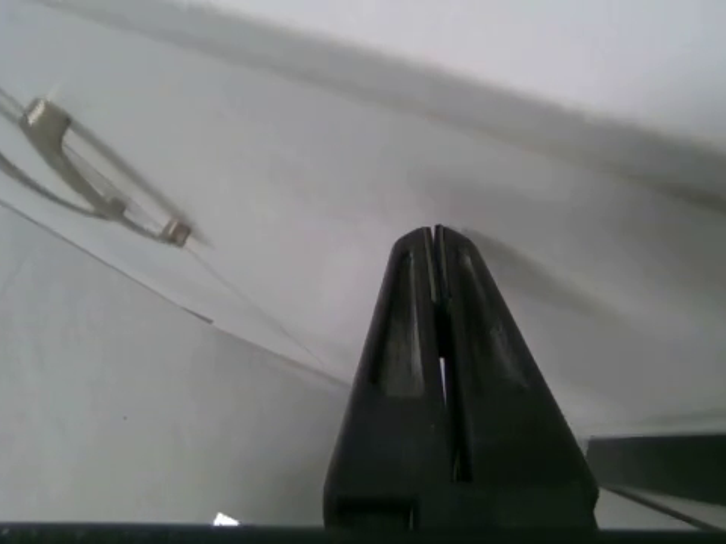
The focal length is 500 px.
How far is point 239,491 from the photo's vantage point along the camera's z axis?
2.912ft

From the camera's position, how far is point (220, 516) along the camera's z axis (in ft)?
2.88

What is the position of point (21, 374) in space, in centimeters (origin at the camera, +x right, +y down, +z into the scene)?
(-66.4, 19.9, 100.7)

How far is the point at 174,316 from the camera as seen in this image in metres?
0.99

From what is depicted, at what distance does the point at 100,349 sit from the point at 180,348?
0.16 meters

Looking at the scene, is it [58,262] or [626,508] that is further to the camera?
[58,262]

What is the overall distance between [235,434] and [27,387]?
430mm

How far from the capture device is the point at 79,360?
0.99 meters

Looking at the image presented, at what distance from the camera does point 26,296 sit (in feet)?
3.45

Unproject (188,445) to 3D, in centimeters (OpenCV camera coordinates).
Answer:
(-31.7, 31.5, 92.2)

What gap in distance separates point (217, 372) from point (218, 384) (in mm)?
22

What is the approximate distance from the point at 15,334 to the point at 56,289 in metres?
0.11

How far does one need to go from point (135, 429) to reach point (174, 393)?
9.5cm

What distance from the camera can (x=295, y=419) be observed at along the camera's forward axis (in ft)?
2.96

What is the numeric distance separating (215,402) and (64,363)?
1.049ft

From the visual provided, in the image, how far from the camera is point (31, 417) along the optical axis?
98.4 cm

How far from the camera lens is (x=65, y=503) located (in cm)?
93.2

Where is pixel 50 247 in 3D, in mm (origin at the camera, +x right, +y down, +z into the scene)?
(-655, -53, 1081)

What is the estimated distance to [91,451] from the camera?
948 millimetres
